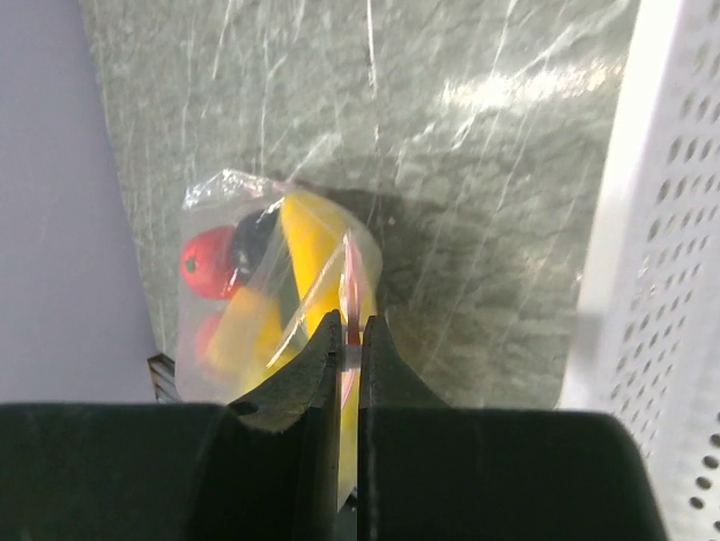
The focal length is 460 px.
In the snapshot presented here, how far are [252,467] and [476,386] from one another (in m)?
0.262

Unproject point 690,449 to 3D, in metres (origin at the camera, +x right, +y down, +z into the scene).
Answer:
(0.148, 0.080, 0.198)

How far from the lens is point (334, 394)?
8.2 cm

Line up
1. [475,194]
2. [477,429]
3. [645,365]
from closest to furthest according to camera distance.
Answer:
[477,429] → [645,365] → [475,194]

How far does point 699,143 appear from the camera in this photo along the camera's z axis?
0.433 feet

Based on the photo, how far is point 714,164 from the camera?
0.144m

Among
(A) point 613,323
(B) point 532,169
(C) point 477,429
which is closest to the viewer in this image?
(C) point 477,429

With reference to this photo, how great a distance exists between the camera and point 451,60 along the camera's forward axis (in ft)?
0.777

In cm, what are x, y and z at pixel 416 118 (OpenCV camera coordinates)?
(3.3, -8.8, 26.2)

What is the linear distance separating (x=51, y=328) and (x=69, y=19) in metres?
0.422

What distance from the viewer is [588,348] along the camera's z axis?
0.134 meters

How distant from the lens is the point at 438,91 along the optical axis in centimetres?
24.7

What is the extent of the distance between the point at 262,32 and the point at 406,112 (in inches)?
5.93

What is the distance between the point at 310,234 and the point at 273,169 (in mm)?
145

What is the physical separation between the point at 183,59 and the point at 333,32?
8.43 inches

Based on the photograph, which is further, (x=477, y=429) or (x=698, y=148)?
(x=698, y=148)

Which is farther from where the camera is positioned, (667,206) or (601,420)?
(667,206)

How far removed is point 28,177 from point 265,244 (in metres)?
0.467

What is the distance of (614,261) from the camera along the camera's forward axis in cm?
12.2

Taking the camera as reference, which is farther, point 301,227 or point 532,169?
point 301,227

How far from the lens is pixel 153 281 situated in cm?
65.6

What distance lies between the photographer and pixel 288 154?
355mm

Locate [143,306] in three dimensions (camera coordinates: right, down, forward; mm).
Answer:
(-345, 58, 731)
